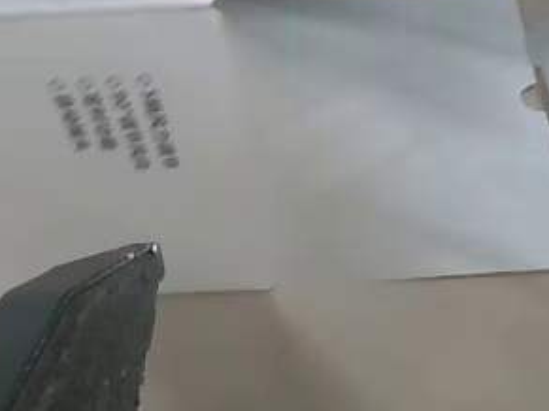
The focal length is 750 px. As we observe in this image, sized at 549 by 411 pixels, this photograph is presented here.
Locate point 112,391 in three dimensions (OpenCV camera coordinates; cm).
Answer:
(-1.8, 2.0, 8.4)

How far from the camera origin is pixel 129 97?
0.490ft

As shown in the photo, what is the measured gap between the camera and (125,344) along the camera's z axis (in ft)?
0.292

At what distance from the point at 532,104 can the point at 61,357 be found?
0.203 metres

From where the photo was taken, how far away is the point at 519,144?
0.225m

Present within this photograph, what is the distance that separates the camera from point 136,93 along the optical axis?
0.487ft

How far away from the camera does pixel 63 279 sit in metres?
0.080

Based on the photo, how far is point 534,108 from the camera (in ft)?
0.775

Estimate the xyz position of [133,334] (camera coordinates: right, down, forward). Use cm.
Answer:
(-1.7, 1.6, 9.3)

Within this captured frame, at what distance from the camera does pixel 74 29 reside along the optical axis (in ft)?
0.461

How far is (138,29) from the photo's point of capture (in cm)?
14.0

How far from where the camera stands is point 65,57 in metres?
0.145

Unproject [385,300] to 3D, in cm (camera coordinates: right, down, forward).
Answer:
(3.0, 2.5, 19.5)
